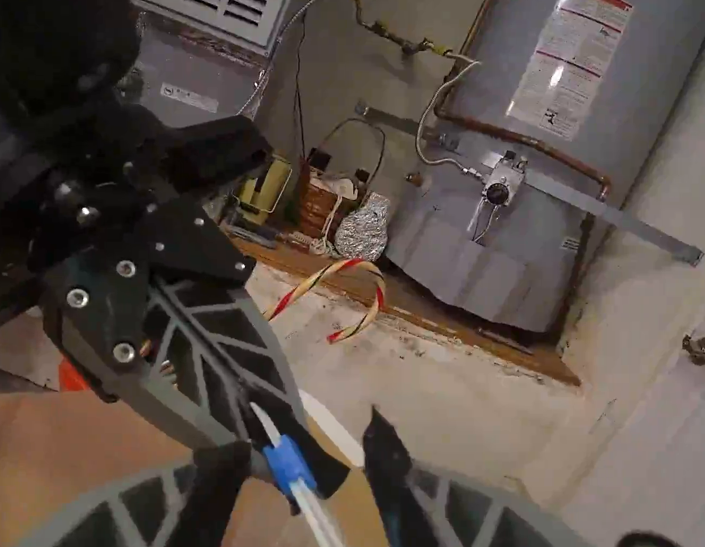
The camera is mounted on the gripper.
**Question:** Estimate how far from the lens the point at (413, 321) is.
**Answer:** 137.5 centimetres

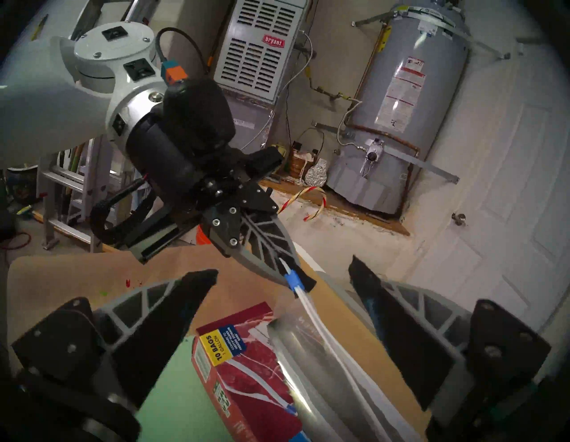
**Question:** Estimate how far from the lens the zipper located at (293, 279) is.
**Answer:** 16.2 centimetres

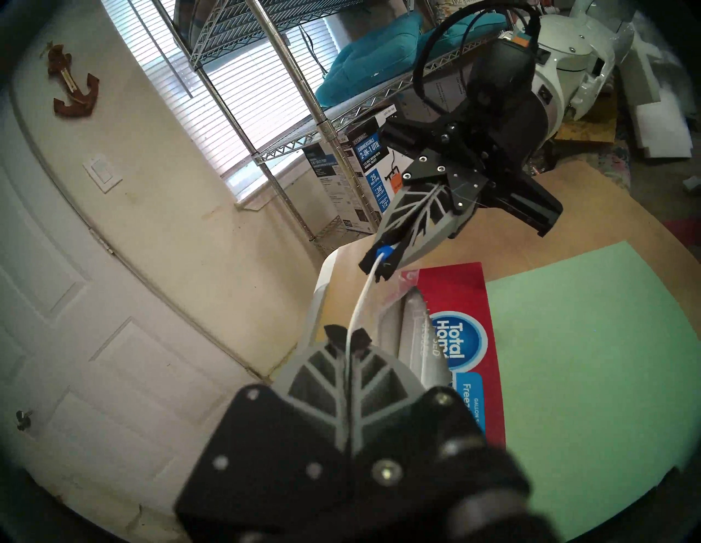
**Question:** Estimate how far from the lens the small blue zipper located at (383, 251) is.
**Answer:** 17.3 centimetres

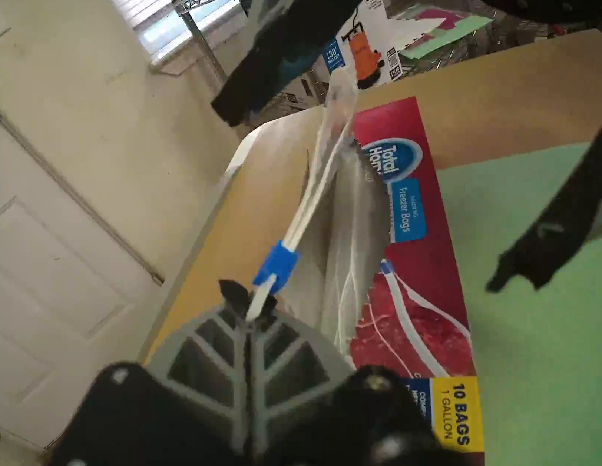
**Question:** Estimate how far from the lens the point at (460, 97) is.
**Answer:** 39.1 centimetres

